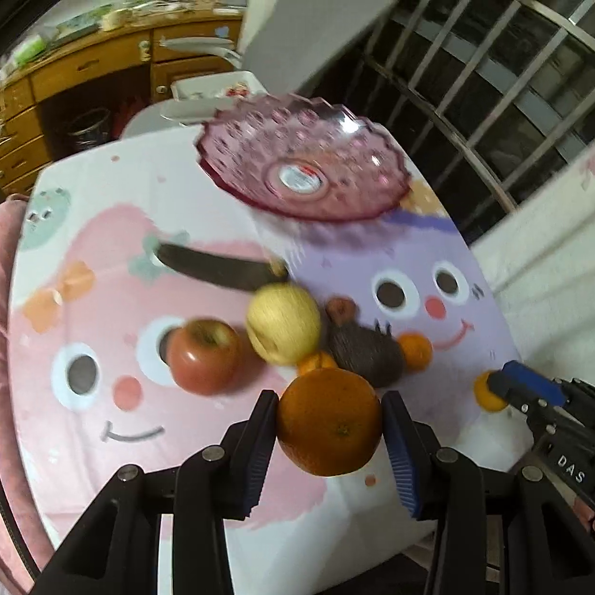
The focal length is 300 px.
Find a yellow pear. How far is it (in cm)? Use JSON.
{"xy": [284, 323], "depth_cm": 22.7}
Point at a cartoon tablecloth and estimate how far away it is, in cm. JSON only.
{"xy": [112, 286], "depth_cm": 25.7}
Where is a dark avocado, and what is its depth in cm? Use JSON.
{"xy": [366, 352], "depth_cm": 26.4}
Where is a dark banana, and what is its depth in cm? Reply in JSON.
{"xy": [217, 270], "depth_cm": 27.0}
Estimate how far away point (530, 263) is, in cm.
34.2
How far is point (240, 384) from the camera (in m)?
0.27
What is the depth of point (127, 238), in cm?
27.9
